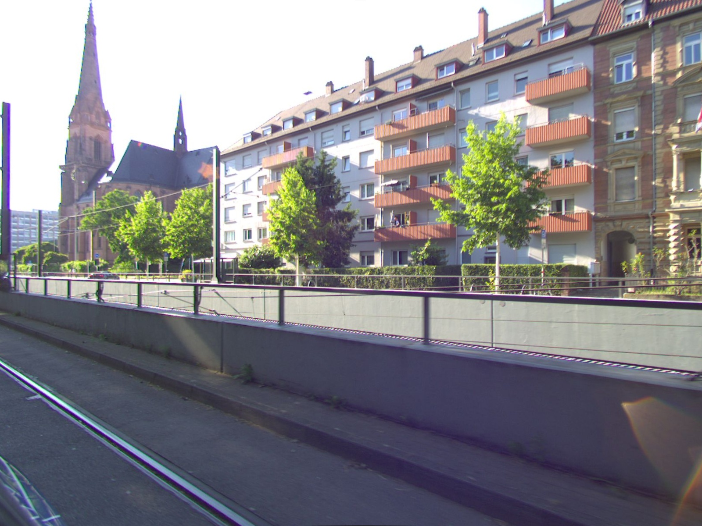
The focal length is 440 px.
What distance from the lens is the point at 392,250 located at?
37340 mm

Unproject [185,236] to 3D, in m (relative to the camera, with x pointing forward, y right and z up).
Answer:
(41.08, -15.35, 2.45)

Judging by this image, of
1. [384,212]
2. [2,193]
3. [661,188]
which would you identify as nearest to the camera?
[2,193]

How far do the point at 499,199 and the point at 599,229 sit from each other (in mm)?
11160

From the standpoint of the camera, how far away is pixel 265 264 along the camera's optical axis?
43.3 m

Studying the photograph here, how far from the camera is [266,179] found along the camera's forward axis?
161 feet

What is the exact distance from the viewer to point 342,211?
41.3m

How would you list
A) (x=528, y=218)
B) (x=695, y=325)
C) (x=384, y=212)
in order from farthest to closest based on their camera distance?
1. (x=384, y=212)
2. (x=528, y=218)
3. (x=695, y=325)

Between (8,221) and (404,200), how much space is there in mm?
25724

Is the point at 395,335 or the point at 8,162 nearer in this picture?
the point at 395,335

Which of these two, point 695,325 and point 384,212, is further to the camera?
point 384,212

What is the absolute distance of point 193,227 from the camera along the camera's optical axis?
134ft

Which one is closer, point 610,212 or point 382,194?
point 610,212

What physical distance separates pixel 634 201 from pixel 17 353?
28.8 meters

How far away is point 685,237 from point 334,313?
20.8 m

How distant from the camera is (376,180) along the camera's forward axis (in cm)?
3848

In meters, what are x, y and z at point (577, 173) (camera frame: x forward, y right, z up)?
(26.43, 13.88, 5.33)

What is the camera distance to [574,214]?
26447 mm

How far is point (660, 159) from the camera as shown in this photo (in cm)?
2418

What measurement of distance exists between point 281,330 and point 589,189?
2117cm

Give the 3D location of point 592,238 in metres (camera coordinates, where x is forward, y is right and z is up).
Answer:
(26.73, 15.02, 1.48)

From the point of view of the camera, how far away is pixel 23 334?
10410 millimetres

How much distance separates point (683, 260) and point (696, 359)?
1712cm
